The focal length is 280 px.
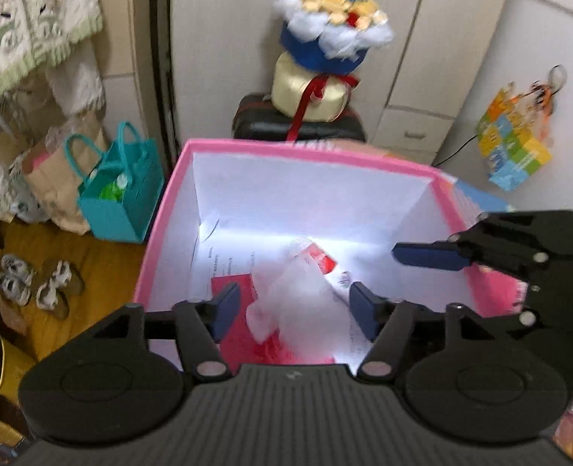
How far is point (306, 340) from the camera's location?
0.714 ft

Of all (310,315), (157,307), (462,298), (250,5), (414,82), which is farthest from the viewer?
(414,82)

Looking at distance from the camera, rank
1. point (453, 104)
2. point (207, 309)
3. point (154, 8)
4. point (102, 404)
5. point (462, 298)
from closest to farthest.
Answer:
point (102, 404) → point (207, 309) → point (462, 298) → point (154, 8) → point (453, 104)

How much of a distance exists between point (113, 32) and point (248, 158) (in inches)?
34.92

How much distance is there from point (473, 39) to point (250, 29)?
29.61 inches

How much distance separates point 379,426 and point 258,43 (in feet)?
2.752

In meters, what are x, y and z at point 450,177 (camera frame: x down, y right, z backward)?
(-0.094, 0.287, -0.426)

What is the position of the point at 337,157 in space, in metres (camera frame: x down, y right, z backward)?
(-0.056, 0.038, -0.202)

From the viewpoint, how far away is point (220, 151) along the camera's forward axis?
196mm

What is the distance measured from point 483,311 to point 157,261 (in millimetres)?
204

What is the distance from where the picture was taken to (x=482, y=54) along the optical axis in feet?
2.202

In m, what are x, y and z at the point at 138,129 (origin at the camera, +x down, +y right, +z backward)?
(-0.390, -0.573, -0.923)

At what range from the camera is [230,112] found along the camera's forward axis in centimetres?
83.3

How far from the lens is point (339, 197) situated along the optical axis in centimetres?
23.3

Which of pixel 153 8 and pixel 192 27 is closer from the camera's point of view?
pixel 153 8

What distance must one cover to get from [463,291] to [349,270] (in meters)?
0.117

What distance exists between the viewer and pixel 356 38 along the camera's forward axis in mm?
439

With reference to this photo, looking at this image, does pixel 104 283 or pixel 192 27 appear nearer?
pixel 192 27

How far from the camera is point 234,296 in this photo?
13.6 cm

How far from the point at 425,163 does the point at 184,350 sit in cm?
127.7

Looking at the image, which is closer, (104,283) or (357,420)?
(357,420)

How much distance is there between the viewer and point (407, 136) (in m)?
0.991

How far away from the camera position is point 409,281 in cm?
24.8
